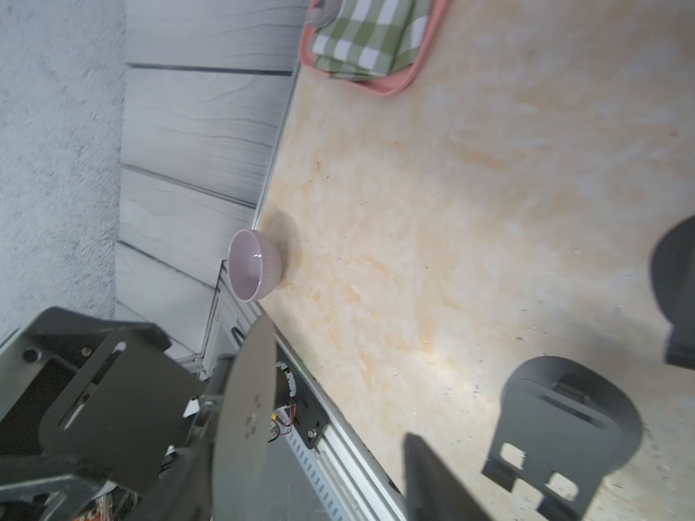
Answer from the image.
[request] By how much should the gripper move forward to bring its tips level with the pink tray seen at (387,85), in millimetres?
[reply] 337 millimetres
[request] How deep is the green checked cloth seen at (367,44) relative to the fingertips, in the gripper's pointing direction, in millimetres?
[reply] 356 millimetres
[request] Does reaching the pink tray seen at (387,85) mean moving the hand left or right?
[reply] right
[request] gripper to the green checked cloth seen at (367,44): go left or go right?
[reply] right
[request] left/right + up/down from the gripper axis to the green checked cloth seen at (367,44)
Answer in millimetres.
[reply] right: 62 millimetres, up: 162 millimetres
